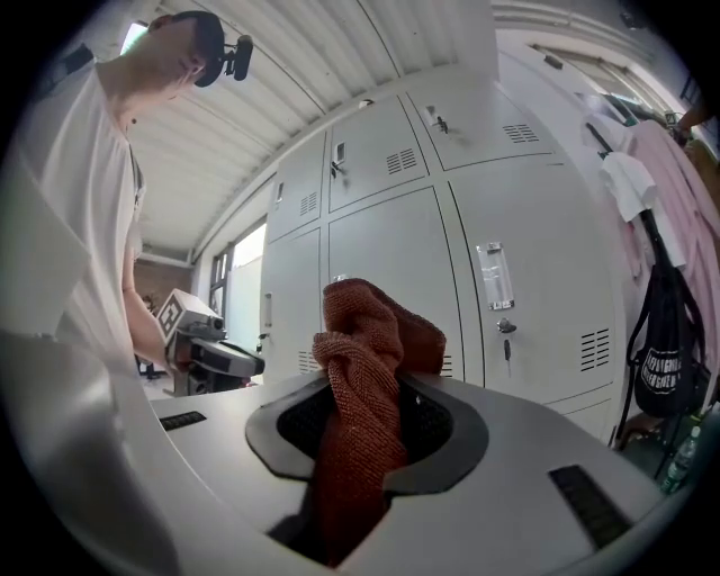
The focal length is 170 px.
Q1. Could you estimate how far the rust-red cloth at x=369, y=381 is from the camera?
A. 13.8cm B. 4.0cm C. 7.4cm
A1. C

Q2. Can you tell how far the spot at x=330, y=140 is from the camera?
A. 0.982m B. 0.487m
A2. B

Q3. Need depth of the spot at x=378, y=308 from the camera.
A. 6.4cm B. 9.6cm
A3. B

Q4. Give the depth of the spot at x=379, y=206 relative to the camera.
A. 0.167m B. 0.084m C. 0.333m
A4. C

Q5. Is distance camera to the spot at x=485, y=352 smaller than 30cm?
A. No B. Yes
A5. B

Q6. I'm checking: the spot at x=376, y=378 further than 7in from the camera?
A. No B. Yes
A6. A

